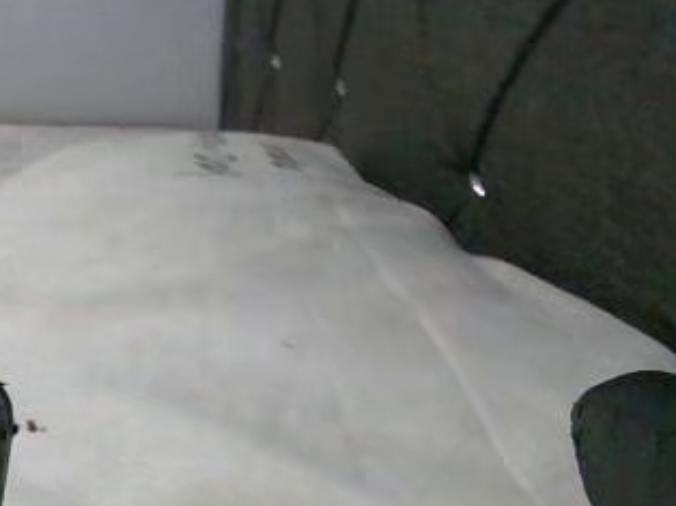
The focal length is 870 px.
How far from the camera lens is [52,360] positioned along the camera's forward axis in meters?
0.272

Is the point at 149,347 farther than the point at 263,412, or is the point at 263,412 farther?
the point at 149,347

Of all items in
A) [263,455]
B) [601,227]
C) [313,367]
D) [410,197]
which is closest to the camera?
[263,455]

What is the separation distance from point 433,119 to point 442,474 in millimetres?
356

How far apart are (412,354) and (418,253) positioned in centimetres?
9.8

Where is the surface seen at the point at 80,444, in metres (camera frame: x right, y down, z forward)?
(-0.069, 0.052, 0.229)

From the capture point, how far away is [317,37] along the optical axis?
0.804 meters

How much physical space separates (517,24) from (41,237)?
9.69 inches

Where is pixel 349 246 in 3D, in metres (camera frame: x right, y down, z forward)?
(0.004, -0.002, 0.342)

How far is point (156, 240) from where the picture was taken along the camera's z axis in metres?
0.344

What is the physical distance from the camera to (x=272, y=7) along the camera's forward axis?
99.2cm

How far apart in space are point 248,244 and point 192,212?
5.0 cm

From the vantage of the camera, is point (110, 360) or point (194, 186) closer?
point (110, 360)

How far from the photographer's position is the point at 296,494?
0.203m

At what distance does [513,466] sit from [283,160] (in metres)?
0.290

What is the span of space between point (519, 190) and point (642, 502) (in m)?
0.347

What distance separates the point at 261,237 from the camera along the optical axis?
0.337 meters

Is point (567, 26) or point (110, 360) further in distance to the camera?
point (567, 26)

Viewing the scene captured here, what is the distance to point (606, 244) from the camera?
14.26 inches

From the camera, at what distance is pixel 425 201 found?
539 mm

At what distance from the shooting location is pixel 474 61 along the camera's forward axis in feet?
1.600

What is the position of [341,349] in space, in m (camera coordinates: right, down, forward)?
(0.001, 0.029, 0.257)

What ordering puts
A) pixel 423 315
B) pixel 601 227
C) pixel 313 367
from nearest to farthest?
pixel 313 367 → pixel 423 315 → pixel 601 227
